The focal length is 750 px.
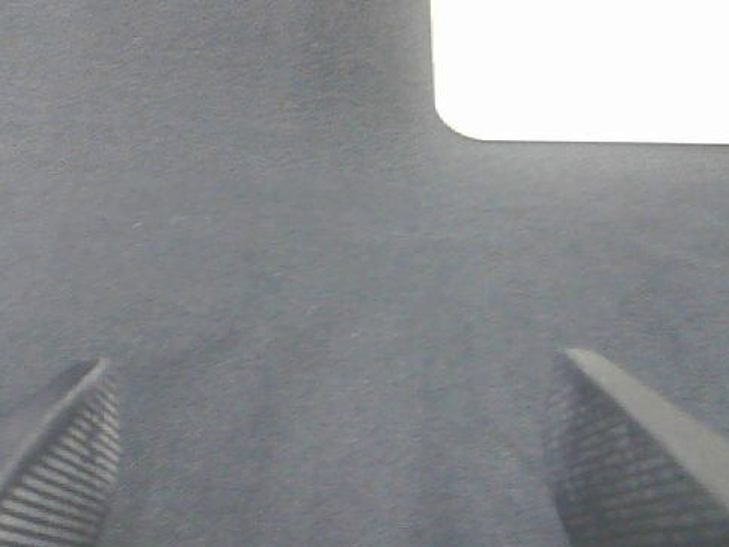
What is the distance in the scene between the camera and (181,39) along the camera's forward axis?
0.51 metres

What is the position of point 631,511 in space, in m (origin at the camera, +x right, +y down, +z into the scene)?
(0.032, 0.029, 0.097)

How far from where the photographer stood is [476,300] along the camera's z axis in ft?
1.34

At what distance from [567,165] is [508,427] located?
0.567 feet

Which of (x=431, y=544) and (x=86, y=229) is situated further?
(x=86, y=229)

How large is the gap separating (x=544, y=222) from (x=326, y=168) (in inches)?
5.18

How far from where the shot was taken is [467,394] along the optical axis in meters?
0.38

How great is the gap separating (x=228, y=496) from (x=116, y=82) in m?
0.28

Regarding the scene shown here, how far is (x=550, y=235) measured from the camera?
0.43 meters

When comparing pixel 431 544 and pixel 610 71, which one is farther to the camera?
pixel 610 71

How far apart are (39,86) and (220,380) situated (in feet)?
0.82

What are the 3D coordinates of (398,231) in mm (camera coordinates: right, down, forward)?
(19, -24, 430)

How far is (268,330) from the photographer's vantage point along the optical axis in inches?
15.50

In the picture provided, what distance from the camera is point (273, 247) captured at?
0.42 metres

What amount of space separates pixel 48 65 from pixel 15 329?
0.660ft

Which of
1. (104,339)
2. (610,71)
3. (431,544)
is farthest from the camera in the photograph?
(610,71)

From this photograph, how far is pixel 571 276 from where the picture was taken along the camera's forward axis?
0.42 m

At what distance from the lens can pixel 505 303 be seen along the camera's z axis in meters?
0.41

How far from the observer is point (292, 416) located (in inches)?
14.54

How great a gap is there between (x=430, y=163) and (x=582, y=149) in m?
0.09

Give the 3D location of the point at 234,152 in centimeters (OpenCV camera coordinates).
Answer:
(-8.0, -7.4, 45.7)

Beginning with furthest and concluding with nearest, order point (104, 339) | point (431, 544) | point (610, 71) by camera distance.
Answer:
point (610, 71) > point (104, 339) > point (431, 544)

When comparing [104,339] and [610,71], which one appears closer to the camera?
[104,339]
